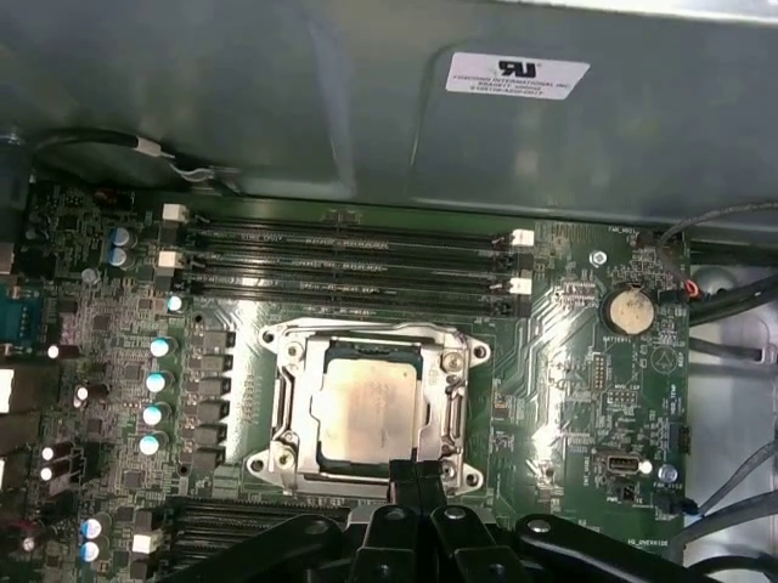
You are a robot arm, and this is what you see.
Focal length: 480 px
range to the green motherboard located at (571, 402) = 8.4 inches
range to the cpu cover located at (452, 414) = 8.1 inches
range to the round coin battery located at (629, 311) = 8.4 inches
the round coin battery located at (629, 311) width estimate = 0.9 inches
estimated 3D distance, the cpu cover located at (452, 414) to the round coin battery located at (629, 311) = 3.6 inches
